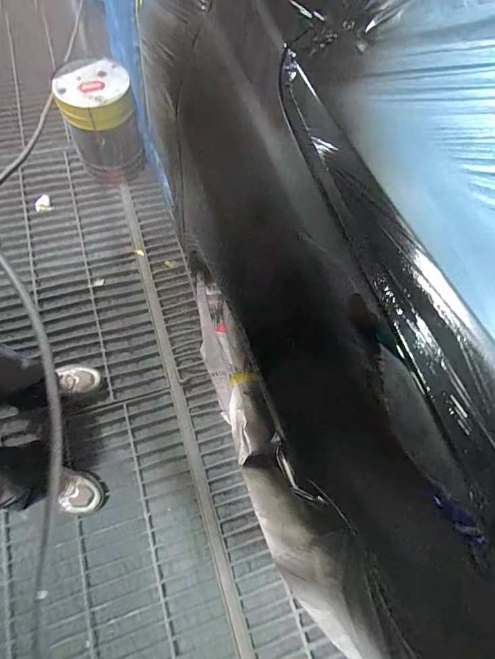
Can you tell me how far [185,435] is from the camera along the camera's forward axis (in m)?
1.187

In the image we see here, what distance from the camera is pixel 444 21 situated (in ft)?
1.614

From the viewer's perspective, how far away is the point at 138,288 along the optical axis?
1.381 metres

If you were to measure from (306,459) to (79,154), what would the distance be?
1.496 meters

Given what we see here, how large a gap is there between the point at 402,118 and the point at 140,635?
1.217 metres

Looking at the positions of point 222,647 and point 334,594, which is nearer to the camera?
point 334,594

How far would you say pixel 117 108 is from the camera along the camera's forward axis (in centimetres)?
122.7

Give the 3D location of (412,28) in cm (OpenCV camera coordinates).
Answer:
(21.2, -38.7, 48.4)

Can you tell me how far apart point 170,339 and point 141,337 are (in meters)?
0.099

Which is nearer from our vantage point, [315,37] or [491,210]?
[491,210]

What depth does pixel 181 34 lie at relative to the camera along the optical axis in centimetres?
62.4

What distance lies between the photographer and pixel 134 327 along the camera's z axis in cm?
131.6

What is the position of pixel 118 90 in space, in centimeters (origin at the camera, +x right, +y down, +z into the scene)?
(-42.9, -79.3, 125.0)

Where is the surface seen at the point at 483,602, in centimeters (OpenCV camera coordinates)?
(24.0, 27.8, 38.3)

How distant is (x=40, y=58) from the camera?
1.555 metres

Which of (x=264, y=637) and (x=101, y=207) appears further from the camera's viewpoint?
(x=101, y=207)

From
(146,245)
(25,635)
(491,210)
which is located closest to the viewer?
(491,210)

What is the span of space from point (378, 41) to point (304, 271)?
31.0 centimetres

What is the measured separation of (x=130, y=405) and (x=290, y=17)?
105.8 cm

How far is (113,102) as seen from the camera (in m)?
1.231

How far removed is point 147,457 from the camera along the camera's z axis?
114.7 cm

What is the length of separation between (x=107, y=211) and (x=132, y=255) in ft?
0.706

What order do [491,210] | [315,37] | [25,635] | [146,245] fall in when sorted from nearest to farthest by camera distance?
[491,210]
[315,37]
[25,635]
[146,245]
